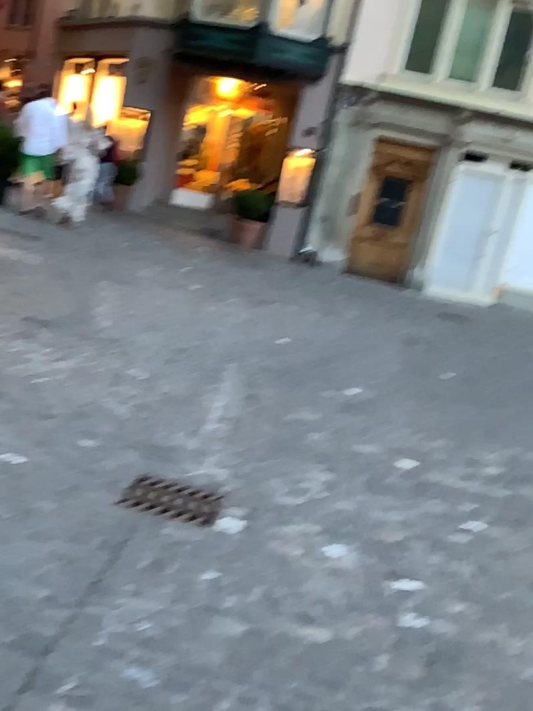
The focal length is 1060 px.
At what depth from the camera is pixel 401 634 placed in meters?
3.22

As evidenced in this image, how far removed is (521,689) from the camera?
2.99 metres

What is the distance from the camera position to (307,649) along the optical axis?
2.97 metres

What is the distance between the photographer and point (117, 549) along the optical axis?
339cm

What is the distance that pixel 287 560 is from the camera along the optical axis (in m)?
3.68

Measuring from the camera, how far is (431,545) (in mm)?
4179

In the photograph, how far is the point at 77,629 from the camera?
9.10 ft
